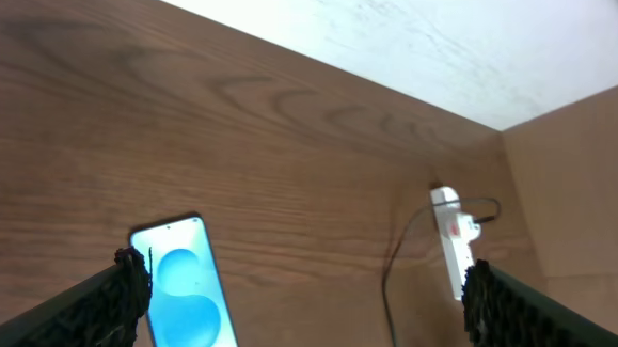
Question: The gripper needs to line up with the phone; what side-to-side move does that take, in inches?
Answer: 4.5 left

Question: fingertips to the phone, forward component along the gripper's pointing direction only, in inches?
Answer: 6.4

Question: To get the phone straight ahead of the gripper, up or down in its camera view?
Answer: down

